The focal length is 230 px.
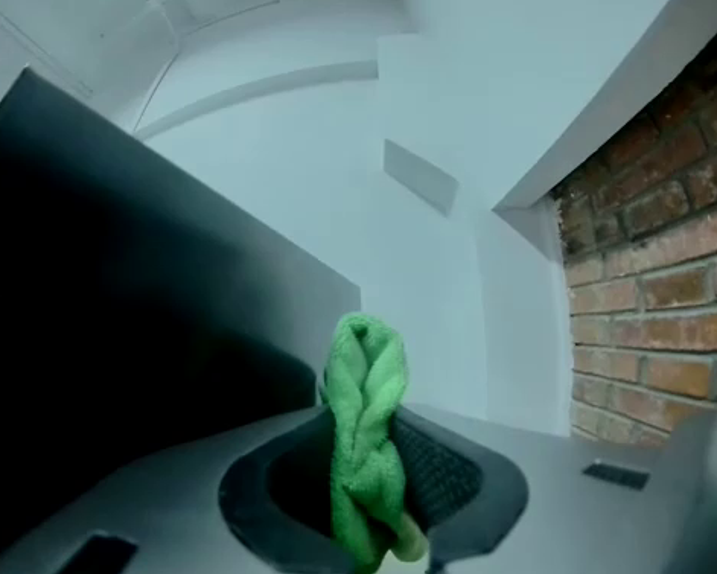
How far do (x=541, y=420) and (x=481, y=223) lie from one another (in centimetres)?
45.1

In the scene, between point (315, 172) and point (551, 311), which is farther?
point (315, 172)

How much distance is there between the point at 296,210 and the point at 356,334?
648 millimetres

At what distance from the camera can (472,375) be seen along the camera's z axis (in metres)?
0.522

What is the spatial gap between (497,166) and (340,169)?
1.516ft

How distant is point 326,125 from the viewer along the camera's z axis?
0.711 m

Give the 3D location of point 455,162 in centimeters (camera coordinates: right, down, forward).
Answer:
(22.6, -29.3, 47.3)

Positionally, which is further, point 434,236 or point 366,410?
point 434,236

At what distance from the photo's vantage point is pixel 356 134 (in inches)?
27.29

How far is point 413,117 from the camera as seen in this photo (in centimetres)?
50.6

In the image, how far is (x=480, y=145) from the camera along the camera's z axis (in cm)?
42.5

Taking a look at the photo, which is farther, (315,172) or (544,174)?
(315,172)

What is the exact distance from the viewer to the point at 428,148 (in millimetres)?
488

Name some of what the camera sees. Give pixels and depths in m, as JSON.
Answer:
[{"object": "cloth", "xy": [364, 430], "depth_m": 0.090}]

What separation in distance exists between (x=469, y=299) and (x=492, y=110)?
437 millimetres

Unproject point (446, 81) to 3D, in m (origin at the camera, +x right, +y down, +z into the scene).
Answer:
(0.236, -0.561, 0.476)

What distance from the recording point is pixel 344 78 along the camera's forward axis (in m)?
0.736

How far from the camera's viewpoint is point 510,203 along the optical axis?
0.414 metres
